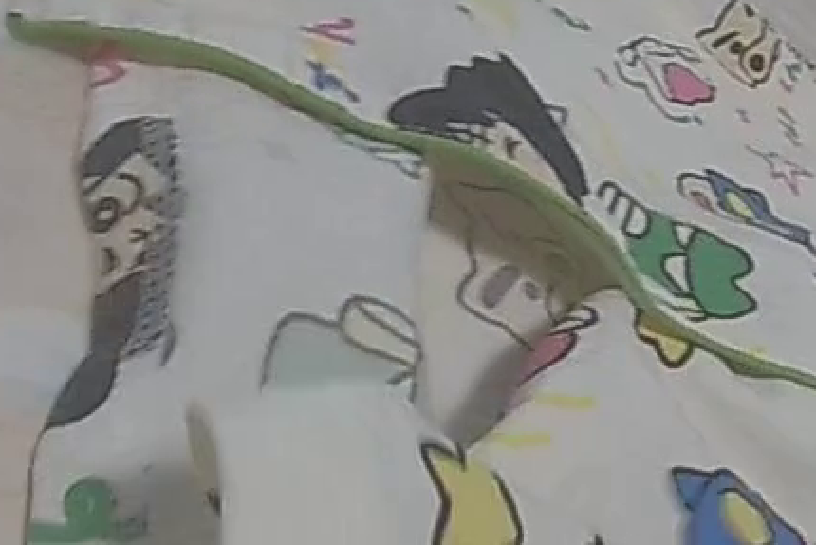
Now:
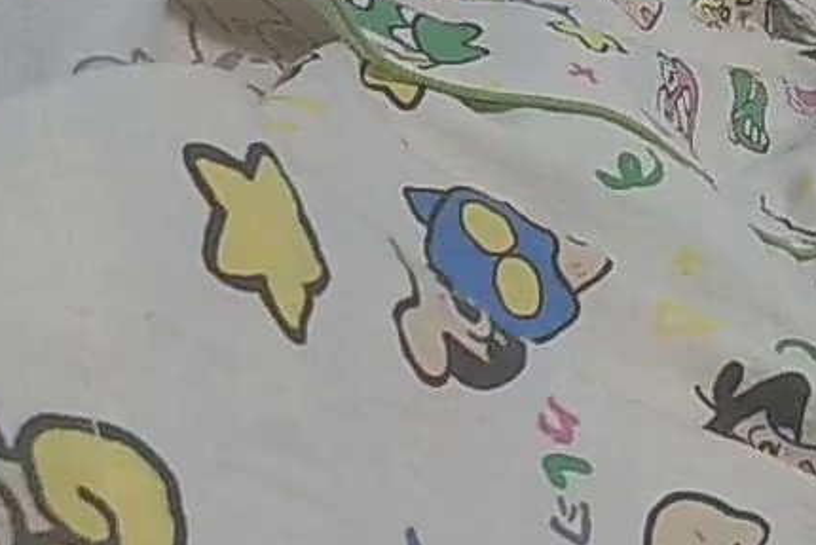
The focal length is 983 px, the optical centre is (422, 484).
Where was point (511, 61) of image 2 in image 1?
[774, 324]
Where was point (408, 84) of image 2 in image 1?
[678, 340]
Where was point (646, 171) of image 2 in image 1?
out of view
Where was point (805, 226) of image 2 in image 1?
out of view
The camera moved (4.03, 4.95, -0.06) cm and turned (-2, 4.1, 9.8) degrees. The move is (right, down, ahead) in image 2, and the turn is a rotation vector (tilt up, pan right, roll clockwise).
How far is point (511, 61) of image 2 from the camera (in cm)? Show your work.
In image 1: (774, 324)
Lens distortion: too large to triangulate
Depth by eye: about 23.7 cm
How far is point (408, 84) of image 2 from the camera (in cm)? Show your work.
In image 1: (678, 340)
Lens distortion: too large to triangulate
Depth by eye: about 21.5 cm
